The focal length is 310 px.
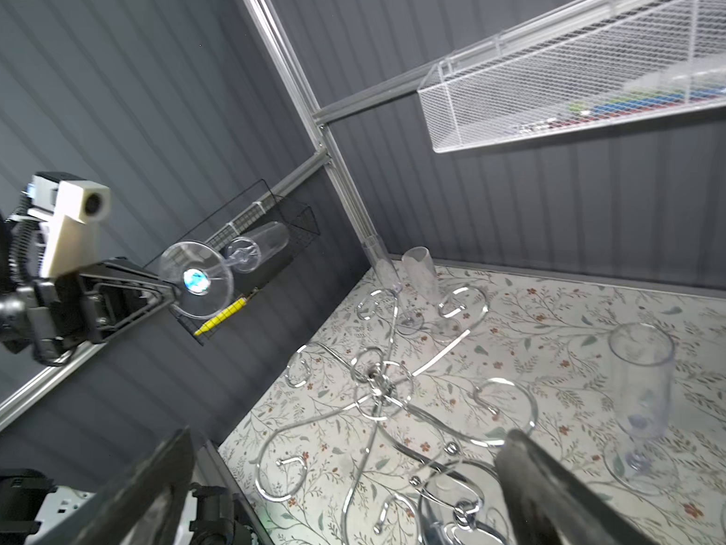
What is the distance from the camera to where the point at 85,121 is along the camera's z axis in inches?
22.27

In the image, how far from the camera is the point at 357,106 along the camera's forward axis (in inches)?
30.00

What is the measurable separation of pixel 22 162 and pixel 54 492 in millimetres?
507

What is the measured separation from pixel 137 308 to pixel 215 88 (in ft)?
2.041

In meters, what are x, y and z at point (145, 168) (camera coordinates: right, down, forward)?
(-0.465, -0.207, 0.639)

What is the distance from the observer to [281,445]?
0.694 m

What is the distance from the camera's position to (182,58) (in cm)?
66.5

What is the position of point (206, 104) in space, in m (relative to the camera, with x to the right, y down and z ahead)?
(-0.368, -0.368, 0.708)

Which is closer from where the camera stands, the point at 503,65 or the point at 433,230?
the point at 503,65

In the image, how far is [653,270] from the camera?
2.043 ft

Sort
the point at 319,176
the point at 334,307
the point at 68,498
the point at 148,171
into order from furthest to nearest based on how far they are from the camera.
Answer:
the point at 334,307 > the point at 319,176 > the point at 148,171 > the point at 68,498

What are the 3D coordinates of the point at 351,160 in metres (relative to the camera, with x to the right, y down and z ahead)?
(-0.037, -0.314, 0.936)

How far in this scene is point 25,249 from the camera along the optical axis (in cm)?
26.0

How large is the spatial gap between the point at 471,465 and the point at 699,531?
245 mm

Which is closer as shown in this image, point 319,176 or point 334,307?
point 319,176

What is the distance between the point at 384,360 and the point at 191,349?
47.0 cm

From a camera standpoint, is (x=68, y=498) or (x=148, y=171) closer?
(x=68, y=498)

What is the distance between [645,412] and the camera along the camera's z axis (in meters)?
0.340

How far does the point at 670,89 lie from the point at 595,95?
0.070 m

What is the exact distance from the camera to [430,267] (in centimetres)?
62.6

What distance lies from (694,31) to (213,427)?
1063 millimetres

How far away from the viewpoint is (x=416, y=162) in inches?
31.24

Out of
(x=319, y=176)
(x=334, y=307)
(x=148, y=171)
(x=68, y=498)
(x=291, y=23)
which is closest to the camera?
(x=68, y=498)
